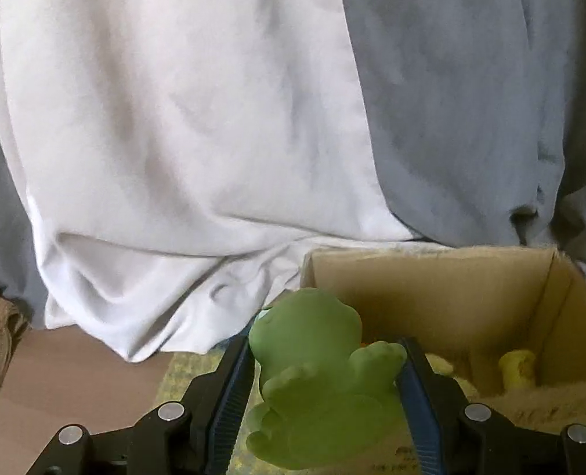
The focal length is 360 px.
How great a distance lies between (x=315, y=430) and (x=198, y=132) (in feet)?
1.041

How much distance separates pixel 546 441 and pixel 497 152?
12.45 inches

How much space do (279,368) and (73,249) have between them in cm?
32.6

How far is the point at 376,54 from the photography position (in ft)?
1.063

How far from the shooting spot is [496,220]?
359 millimetres

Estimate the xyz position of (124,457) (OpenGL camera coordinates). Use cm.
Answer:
(-3.9, -4.8, -6.2)

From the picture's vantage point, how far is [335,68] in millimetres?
358

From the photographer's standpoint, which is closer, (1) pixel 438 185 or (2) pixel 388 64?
(2) pixel 388 64

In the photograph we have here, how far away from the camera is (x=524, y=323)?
0.971ft

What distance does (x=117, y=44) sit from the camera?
277 mm

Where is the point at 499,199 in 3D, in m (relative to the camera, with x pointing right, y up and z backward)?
(0.220, 0.043, -0.336)

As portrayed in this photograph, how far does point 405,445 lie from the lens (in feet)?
0.615

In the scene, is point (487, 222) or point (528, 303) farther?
point (487, 222)

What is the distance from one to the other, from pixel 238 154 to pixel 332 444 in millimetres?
296

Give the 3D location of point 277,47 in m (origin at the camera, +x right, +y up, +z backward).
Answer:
(-0.017, 0.173, -0.292)

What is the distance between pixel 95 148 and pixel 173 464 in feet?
0.969

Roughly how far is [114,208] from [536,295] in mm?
409

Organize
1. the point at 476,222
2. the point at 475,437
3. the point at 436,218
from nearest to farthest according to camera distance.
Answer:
the point at 475,437 → the point at 476,222 → the point at 436,218

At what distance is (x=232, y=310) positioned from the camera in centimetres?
42.6

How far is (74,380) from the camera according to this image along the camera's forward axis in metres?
0.388

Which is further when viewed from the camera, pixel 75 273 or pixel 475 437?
pixel 75 273

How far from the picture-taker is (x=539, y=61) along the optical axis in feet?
0.845

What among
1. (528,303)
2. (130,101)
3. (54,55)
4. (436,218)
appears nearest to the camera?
(54,55)
